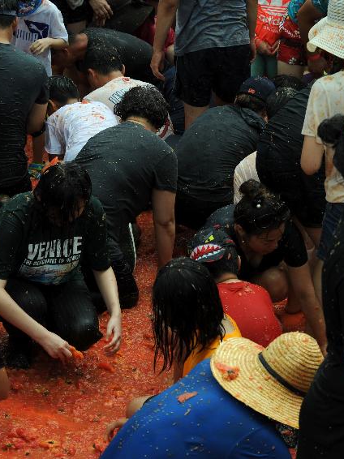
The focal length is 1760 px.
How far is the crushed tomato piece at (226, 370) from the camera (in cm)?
527.0
